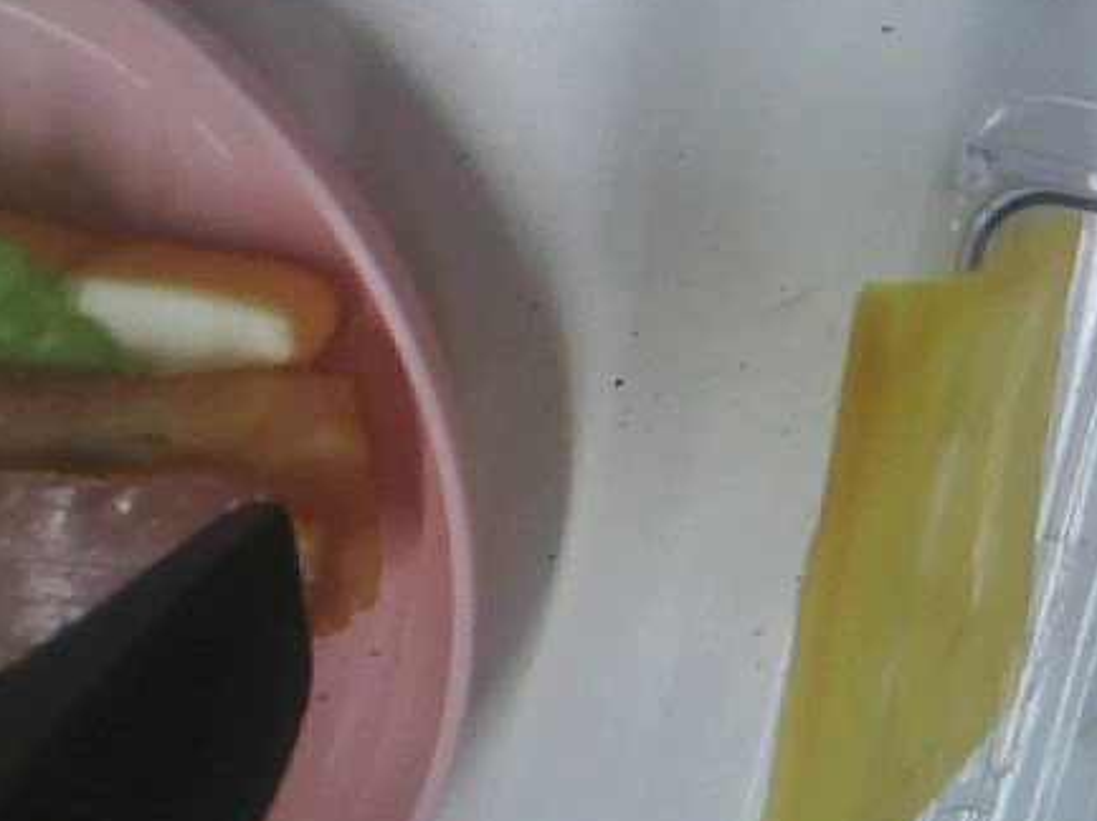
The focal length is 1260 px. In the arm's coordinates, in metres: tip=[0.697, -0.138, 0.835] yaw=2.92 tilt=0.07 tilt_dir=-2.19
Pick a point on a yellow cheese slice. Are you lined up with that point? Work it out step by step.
Yellow cheese slice: at (913, 614)
Spot straight below the gripper: (692, 253)
Gap right in the picture ≈ 0.028 m
Gap up in the picture ≈ -0.032 m
Picture right, in the arm's axes = (cos(yaw), sin(yaw)) = (cos(2.92), sin(2.92)) = (-0.976, 0.220)
Picture up, in the arm's axes = (-sin(yaw), cos(yaw)) = (-0.220, -0.976)
Move = gap right × picture right + gap up × picture up = 0.028 × (-0.976, 0.220) + (-0.032) × (-0.220, -0.976) = (-0.020, 0.037) m
New position = tip + move = (0.697, -0.138) + (-0.020, 0.037) = (0.677, -0.101) m
Length of the move = √((-0.020)² + 0.037²) = 0.042 m
Lined up (within 0.02 m)? 0.042 ≥ 0.02, so no
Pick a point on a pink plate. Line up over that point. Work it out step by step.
Pink plate: at (69, 100)
Spot straight below the gripper: (692, 253)
Gap right in the picture ≈ -0.098 m
Gap up in the picture ≈ 0.025 m
Picture right, in the arm's axes = (cos(yaw), sin(yaw)) = (cos(2.92), sin(2.92)) = (-0.976, 0.220)
Picture up, in the arm's axes = (-sin(yaw), cos(yaw)) = (-0.220, -0.976)
Move = gap right × picture right + gap up × picture up = -0.098 × (-0.976, 0.220) + 0.025 × (-0.220, -0.976) = (0.090, -0.046) m
New position = tip + move = (0.697, -0.138) + (0.090, -0.046) = (0.787, -0.184) m
Length of the move = √(0.090² + (-0.046)²) = 0.101 m
Lined up already (within 0.02 m)? 0.101 ≥ 0.02, so no
